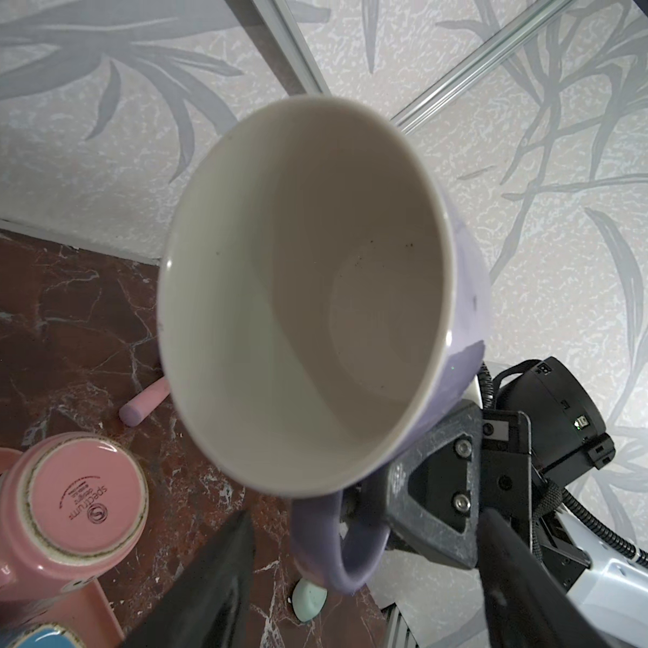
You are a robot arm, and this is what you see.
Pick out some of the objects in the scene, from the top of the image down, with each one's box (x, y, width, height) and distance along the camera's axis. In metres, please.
- pink handle: [119, 376, 51, 51]; 0.415 m
- light green plastic object: [292, 578, 35, 45]; 0.484 m

